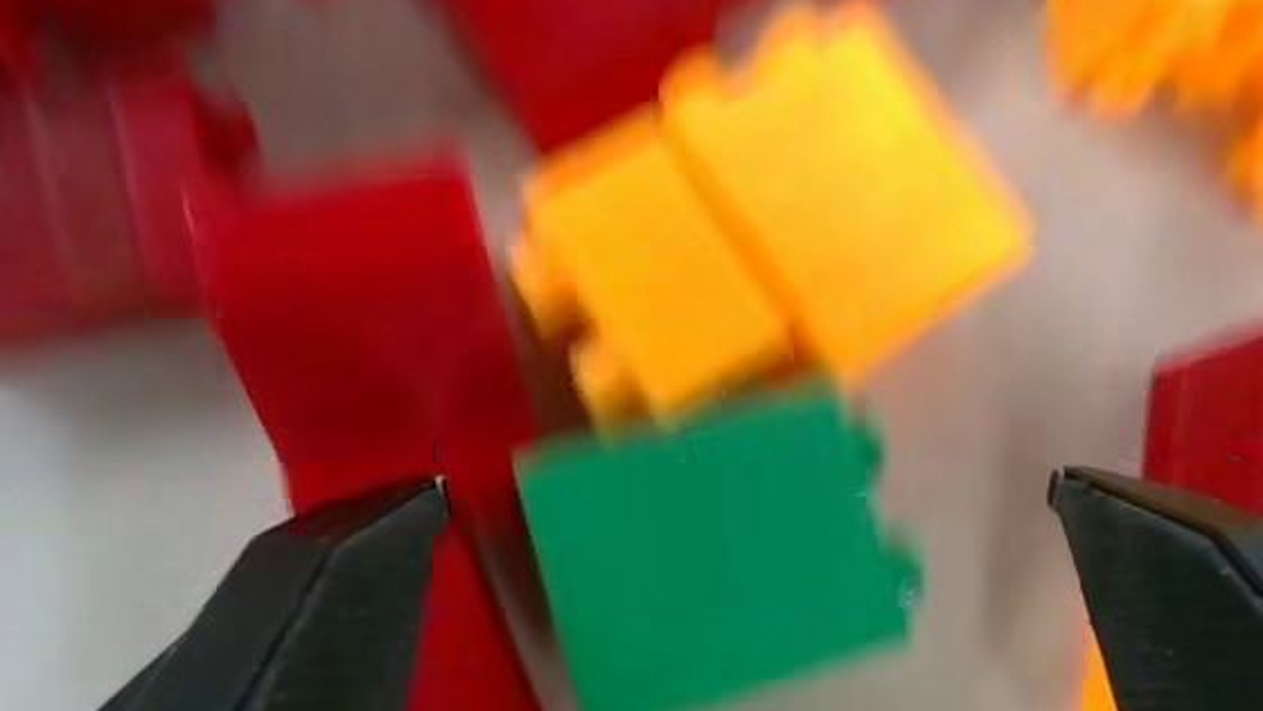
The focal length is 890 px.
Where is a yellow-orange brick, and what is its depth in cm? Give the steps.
Position in the image: (864, 211)
Edges: (753, 58), (939, 319)
Span in pixels = √((939 - 753)² + (319 - 58)²) = 320 px
Real span ≈ 3.9 cm
Distance = focal length · real span / span in pixels = 890 · 3.9 / 320 = 10.8 cm
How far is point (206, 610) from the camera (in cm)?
6.8
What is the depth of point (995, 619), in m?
0.121
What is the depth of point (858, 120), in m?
0.109
